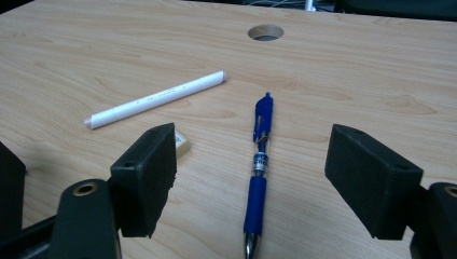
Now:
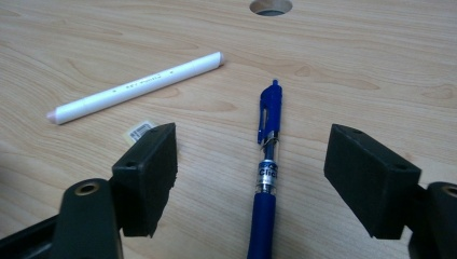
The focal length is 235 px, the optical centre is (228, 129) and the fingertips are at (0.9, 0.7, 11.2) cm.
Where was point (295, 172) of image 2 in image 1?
[283, 162]
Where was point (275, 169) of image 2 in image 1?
[266, 160]
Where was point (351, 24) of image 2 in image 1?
[332, 47]
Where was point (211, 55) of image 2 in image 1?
[216, 73]
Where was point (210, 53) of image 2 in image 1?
[215, 71]
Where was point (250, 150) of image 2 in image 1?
[247, 147]
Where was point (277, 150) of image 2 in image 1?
[268, 146]
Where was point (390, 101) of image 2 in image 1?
[360, 109]
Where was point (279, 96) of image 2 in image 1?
[271, 105]
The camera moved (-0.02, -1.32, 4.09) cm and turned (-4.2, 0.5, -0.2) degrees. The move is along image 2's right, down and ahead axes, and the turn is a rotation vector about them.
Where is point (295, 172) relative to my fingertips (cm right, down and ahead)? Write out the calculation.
In image 1: (283, 162)
Lens distortion: small
Corrected for the turn = (283, 162) rotated by (4.2, -0.5, 0.2) degrees = (280, 145)
Shift in y = 145 - 172 = -27 px
Pixels from centre = 145 - 129 = 16 px
Depth = (focal length * move down - pixels from centre * move ahead) / shift = (235 * (-1.32) - 16 * 4.09) / (-27) = (-310.2 - 65.44) / (-27) = -375.64 / (-27) = 13.9 cm
Right of the camera = (x - centre x) * depth / focal length = (295 - 228) * 13.9 / 235 = 4.0 cm
Down from the camera = (y - centre y) * depth / focal length = (172 - 129) * 13.9 / 235 = 2.5 cm
From the fingertips = (right, down, depth) - fingertips = (4.0, 2.5, 13.9) - (0.9, 0.7, 11.2) = (3.1, 1.8, 2.7) cm
Between the fingers? no
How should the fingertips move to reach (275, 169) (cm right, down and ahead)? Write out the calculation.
In image 1: (266, 160)
Lens distortion: small
Corrected for the turn = (266, 160) rotated by (4.2, -0.5, 0.2) degrees = (264, 143)
Shift in y = 143 - 169 = -26 px
Pixels from centre = 143 - 129 = 14 px
Depth = (focal length * move down - pixels from centre * move ahead) / shift = (235 * (-1.32) - 14 * 4.09) / (-26) = (-310.2 - 57.26) / (-26) = -367.46 / (-26) = 14.1 cm
Right of the camera = (x - centre x) * depth / focal length = (275 - 228) * 14.1 / 235 = 2.8 cm
Down from the camera = (y - centre y) * depth / focal length = (169 - 129) * 14.1 / 235 = 2.4 cm
From the fingertips = (right, down, depth) - fingertips = (2.8, 2.4, 14.1) - (0.9, 0.7, 11.2) = (1.9, 1.7, 2.9) cm
Between the fingers? no
